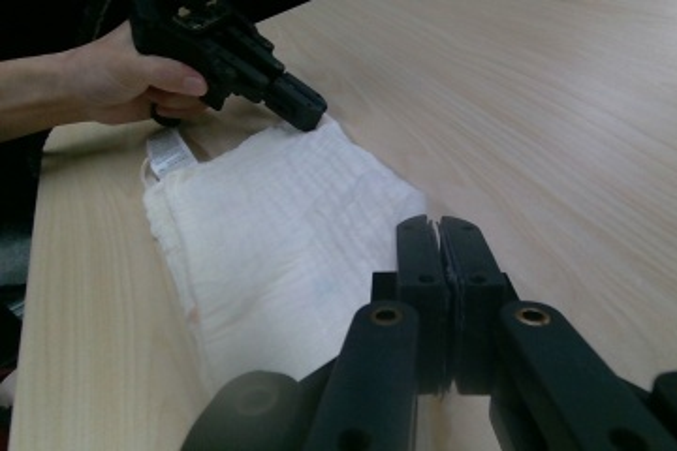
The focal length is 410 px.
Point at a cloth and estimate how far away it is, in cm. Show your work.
Position in the image: (275, 218)
Edge pixels: (179, 291), (423, 203)
Apparent size = √((423 - 179)² + (291 - 203)²) = 259 px
True size ≈ 14.7 cm
Distance from the camera = focal length · true size / apparent size = 410 · 14.7 / 259 = 23.3 cm
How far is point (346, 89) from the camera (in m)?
0.346
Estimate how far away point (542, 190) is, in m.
0.230
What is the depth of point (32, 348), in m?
0.223
